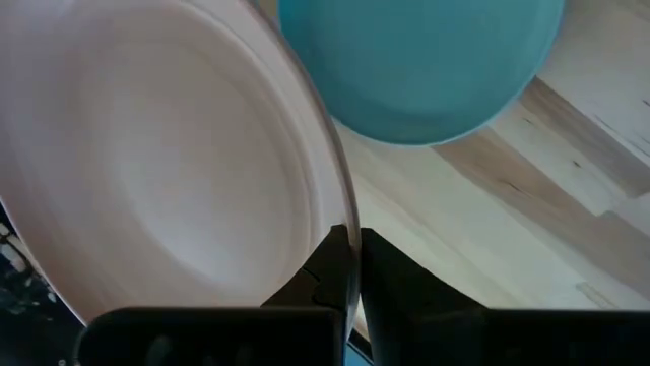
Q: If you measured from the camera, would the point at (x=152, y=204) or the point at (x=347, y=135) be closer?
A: point at (x=152, y=204)
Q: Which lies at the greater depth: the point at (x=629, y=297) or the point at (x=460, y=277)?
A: point at (x=460, y=277)
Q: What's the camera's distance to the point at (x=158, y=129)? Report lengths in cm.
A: 14.5
